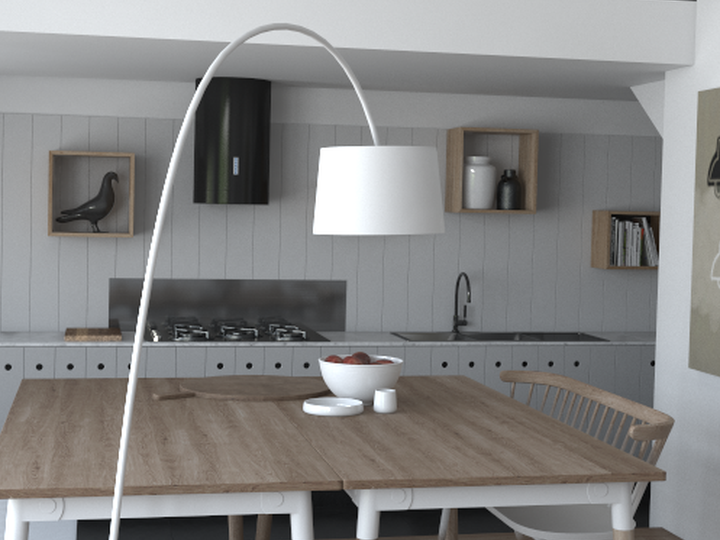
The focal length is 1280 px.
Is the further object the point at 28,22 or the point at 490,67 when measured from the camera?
the point at 490,67

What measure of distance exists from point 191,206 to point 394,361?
273cm

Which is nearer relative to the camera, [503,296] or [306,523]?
[306,523]

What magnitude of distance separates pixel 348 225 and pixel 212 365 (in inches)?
107

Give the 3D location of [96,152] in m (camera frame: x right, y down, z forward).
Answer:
(-1.40, -0.62, 6.81)

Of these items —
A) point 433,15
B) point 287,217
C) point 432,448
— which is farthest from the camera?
point 287,217

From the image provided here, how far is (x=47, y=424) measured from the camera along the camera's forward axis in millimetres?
4177

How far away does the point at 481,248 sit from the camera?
757 cm

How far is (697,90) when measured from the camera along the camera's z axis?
5.72 m

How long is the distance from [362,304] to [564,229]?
51.5 inches

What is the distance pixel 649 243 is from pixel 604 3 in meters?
2.24

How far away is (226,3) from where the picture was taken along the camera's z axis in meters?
5.31

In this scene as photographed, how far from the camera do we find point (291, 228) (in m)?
7.34

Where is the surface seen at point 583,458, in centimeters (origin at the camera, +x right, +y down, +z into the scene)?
(66, 56, 379)

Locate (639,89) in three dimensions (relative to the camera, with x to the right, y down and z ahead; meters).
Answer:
(1.47, -0.96, 6.73)

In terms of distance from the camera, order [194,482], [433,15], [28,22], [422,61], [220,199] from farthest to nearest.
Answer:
1. [220,199]
2. [422,61]
3. [433,15]
4. [28,22]
5. [194,482]

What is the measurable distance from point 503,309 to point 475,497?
4.10m

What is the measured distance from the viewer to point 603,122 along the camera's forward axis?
25.3 ft

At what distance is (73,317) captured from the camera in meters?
7.12

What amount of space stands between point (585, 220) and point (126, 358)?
288cm

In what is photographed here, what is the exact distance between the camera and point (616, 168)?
304 inches

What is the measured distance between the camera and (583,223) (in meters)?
7.69

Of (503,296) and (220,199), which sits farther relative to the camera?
(503,296)
